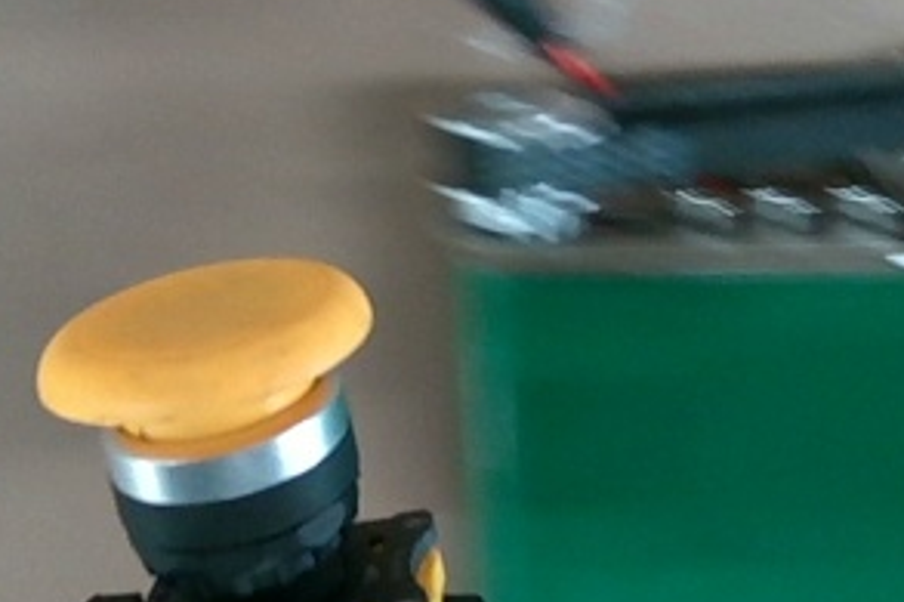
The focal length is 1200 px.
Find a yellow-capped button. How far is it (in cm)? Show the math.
Location: (199, 353)
Edges: (44, 350), (353, 350)
Size in pixels = 353 - 44 = 309 px
Physical size ≈ 3.5 cm
Distance from the camera = focal length · physical size / size in pixels = 1200 · 3.5 / 309 = 13.6 cm
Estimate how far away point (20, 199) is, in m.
0.30
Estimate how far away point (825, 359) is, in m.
0.21
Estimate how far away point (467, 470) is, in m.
0.31
